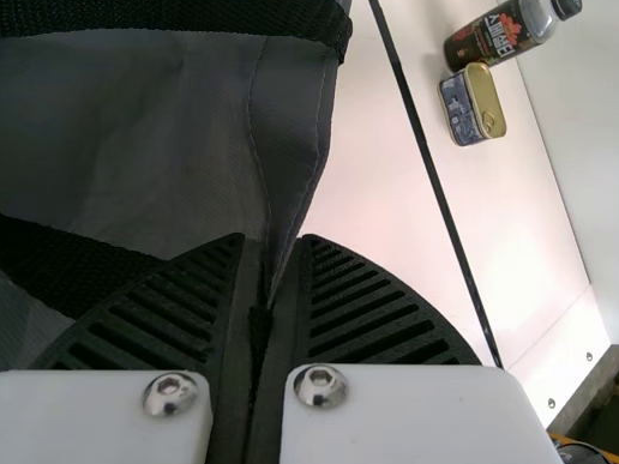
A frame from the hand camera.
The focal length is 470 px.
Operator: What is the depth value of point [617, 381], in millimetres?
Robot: Around 2111 millimetres.
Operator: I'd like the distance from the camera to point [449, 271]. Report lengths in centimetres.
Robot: Depth: 56.7 centimetres.
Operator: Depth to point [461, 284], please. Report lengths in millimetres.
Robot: About 577 millimetres from the camera.
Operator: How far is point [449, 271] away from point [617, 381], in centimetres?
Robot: About 205.1 centimetres apart.
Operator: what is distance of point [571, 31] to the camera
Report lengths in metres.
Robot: It's roughly 0.690 metres from the lens.
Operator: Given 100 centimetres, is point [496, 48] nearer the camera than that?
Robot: Yep.
